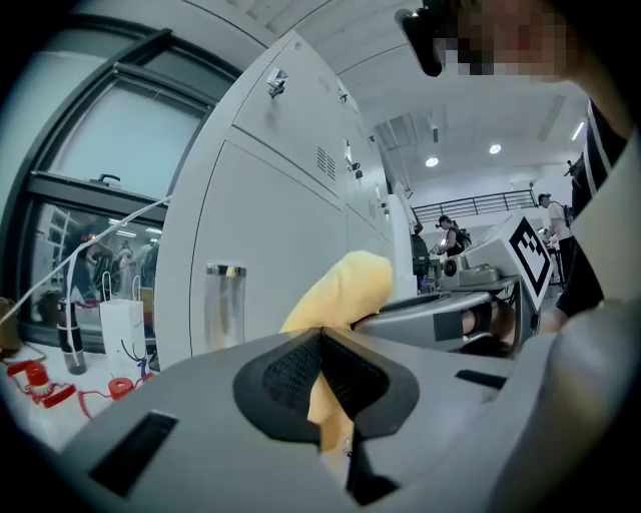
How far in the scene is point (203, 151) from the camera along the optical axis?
11.1cm

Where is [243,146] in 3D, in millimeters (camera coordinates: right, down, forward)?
(-89, -127, 147)

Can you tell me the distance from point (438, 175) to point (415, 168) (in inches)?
44.42

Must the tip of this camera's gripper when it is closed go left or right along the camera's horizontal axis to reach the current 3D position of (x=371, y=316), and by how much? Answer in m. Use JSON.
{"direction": "right", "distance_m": 0.029}

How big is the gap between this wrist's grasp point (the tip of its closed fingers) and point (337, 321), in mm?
20

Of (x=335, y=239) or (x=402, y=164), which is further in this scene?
(x=402, y=164)

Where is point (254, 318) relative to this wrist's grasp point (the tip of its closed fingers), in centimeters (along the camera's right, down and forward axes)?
(-7.7, 1.6, 3.9)

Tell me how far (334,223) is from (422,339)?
0.240m

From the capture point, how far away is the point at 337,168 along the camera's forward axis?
0.324 meters

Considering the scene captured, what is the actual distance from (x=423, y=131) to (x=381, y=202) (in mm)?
5515

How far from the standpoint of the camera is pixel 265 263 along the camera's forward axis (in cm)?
16.7

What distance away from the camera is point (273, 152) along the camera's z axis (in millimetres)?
183

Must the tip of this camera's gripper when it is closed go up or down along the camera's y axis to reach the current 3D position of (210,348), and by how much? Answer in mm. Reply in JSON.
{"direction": "down", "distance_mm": 37}

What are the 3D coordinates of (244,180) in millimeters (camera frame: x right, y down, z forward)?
(-82, -81, 150)

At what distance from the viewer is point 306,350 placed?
0.279ft

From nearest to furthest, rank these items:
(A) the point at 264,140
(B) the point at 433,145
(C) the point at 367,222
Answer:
(A) the point at 264,140 < (C) the point at 367,222 < (B) the point at 433,145

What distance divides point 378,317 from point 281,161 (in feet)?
0.727

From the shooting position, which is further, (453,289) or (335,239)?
(335,239)

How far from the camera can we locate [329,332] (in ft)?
0.317

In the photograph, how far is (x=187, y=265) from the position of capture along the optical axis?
0.338 feet

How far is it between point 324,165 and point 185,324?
32.3 cm

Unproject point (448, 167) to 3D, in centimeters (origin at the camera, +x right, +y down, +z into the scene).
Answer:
(511.8, -340.8, 442.9)

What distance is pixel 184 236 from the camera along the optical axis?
0.336 ft

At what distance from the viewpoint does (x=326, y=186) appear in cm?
27.7

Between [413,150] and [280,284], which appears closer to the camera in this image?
[280,284]

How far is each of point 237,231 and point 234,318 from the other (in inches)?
3.48

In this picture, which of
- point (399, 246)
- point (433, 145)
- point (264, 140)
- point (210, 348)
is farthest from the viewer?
point (433, 145)
